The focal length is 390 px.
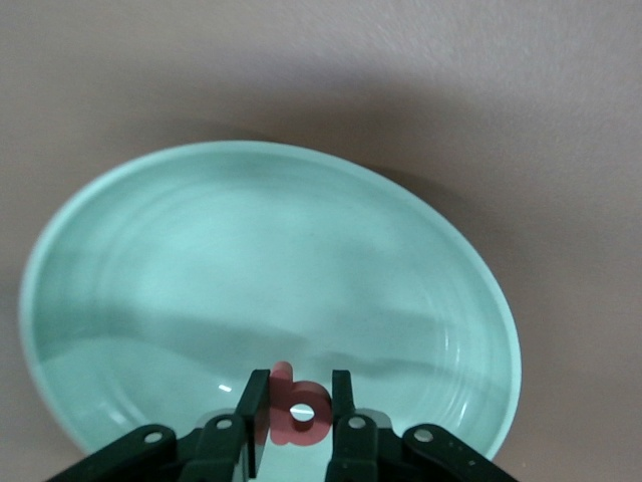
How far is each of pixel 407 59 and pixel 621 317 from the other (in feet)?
0.435

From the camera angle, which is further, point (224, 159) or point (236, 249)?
point (236, 249)

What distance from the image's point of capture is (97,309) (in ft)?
0.533

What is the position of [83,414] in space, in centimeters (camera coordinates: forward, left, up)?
(17.7, 11.0, -7.7)

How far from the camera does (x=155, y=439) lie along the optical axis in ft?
0.352

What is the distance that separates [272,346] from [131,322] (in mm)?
62

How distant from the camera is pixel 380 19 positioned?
0.121 metres

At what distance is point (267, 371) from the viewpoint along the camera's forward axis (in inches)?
6.22

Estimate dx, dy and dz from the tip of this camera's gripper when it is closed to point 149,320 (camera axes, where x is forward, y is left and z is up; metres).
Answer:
(0.005, 0.066, 0.029)

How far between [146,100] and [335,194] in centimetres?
7.5

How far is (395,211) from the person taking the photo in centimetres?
12.8

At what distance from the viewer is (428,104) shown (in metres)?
0.130

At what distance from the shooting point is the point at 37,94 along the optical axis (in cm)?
14.0

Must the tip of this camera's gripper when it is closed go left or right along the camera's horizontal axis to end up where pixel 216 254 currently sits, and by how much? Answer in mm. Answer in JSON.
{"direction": "left", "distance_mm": 32}

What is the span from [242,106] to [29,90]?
7.9cm

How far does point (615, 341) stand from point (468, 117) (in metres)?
0.114

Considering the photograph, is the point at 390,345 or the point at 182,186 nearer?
the point at 182,186

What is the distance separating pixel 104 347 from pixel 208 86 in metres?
0.122

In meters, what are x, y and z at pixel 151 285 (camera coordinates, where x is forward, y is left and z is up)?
(0.161, 0.072, -0.017)

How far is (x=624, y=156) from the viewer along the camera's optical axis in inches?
5.15

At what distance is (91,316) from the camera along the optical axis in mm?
163

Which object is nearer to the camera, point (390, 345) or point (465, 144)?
point (465, 144)

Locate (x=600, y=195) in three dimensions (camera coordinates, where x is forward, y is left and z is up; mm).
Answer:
(137, -98, 18)

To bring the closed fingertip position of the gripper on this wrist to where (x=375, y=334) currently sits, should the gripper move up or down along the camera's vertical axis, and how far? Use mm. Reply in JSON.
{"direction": "up", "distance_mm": 25}

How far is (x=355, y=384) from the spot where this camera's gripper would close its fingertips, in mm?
26
